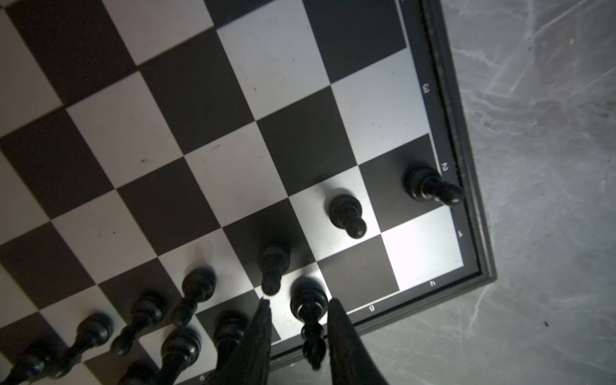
measured fingertip distance to the board at <204, 116> = 90 millimetres
